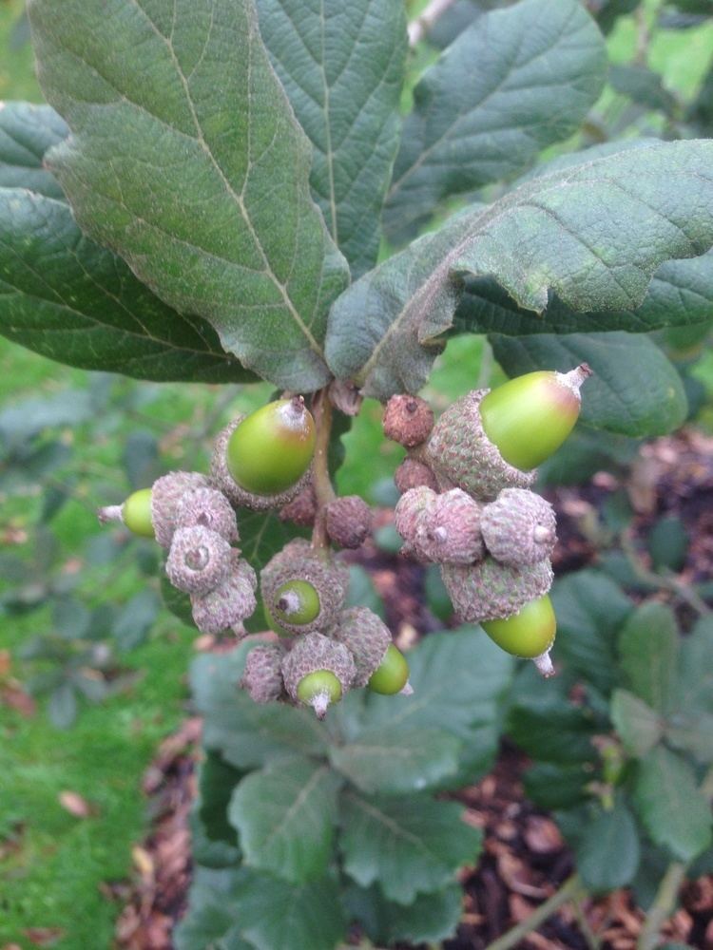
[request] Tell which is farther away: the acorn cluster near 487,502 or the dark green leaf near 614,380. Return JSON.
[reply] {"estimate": "dark green leaf"}
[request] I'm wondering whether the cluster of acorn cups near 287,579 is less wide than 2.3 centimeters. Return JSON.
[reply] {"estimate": false}
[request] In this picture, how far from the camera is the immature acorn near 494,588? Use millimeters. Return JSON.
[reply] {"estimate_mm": 199}
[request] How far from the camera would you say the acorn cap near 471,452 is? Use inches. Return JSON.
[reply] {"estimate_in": 8.0}
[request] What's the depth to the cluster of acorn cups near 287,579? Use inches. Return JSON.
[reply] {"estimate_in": 8.5}
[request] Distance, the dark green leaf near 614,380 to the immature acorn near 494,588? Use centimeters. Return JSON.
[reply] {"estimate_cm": 7.5}
